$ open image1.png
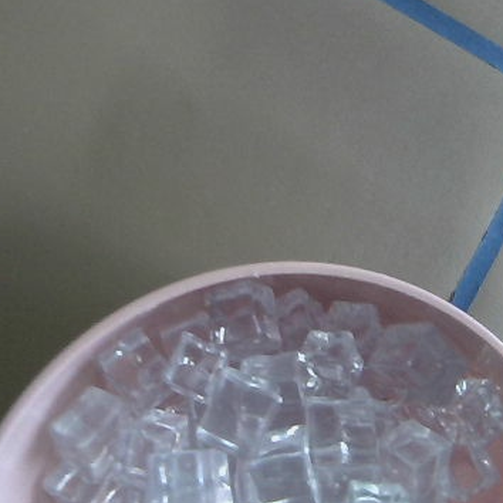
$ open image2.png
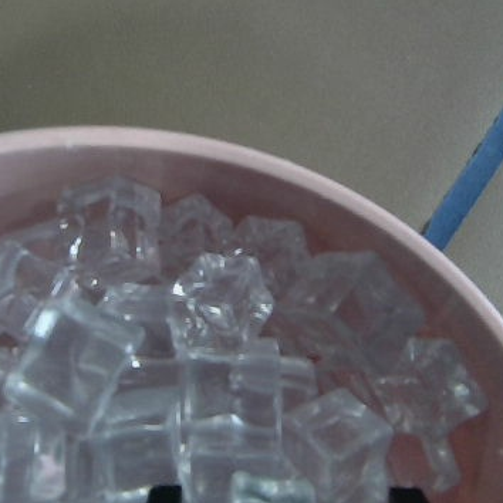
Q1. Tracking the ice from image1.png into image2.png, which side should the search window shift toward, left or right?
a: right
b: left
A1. b

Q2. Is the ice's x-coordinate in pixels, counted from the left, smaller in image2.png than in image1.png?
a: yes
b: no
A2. a

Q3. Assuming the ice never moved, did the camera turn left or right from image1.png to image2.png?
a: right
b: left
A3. a

